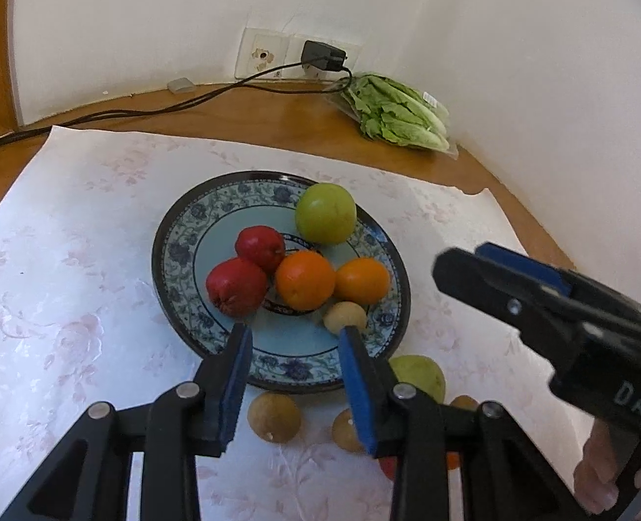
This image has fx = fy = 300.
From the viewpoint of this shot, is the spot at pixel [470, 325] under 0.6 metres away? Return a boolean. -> true
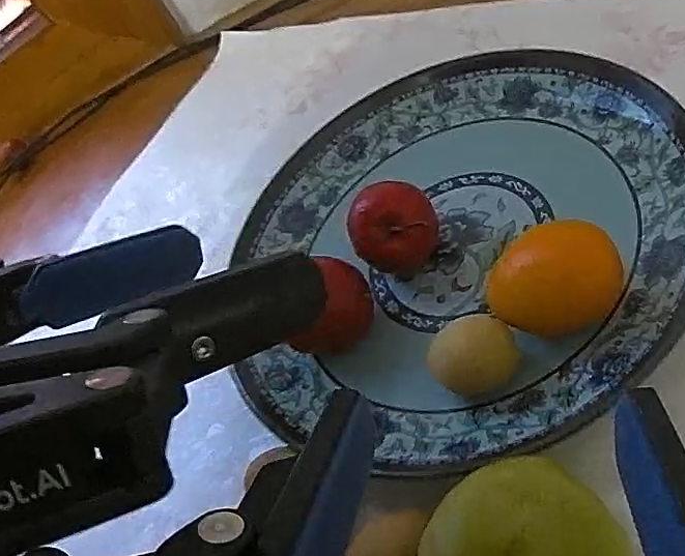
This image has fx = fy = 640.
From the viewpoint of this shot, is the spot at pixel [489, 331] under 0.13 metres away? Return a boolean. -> false
